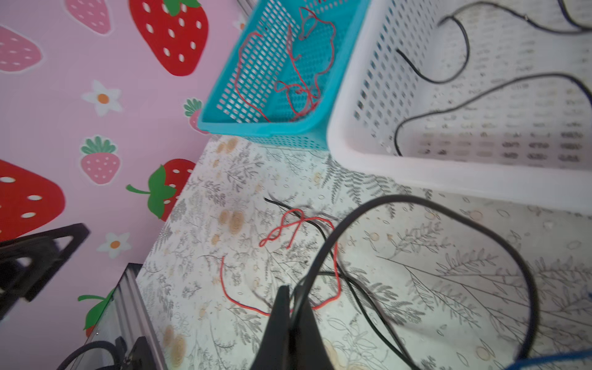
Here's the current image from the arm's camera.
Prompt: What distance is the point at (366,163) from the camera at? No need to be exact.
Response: That's 6 in.

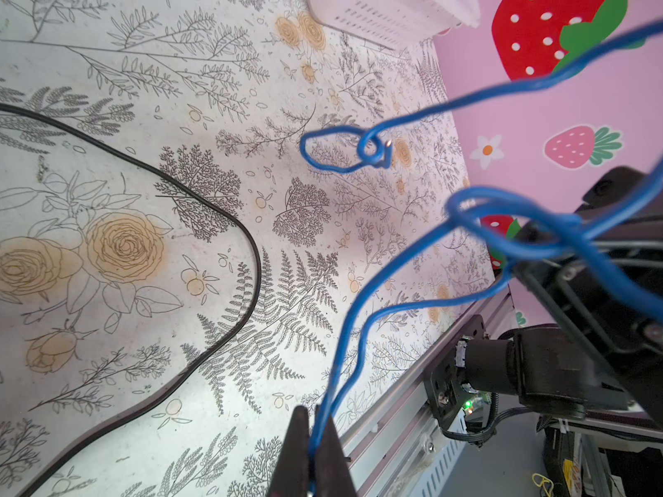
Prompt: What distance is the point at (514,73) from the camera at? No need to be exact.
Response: That's 22 in.

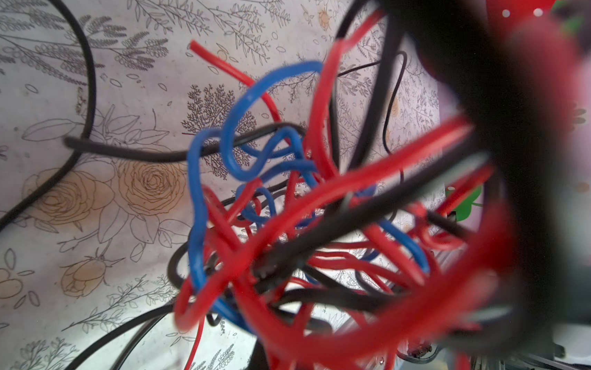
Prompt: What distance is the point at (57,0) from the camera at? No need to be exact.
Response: That's 4 in.

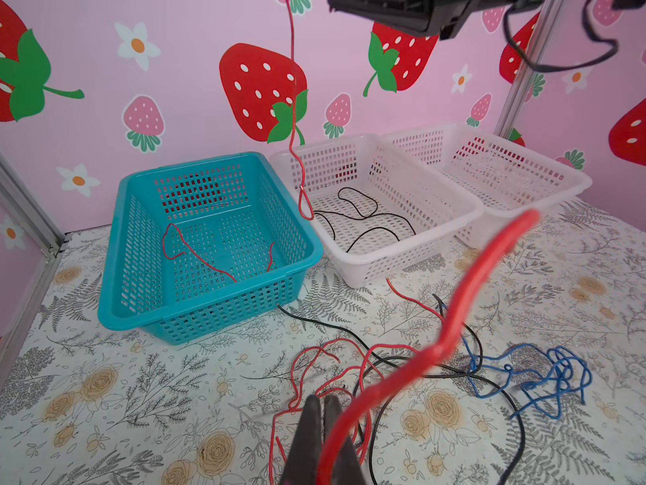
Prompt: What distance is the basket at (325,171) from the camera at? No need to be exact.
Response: That's 25 in.

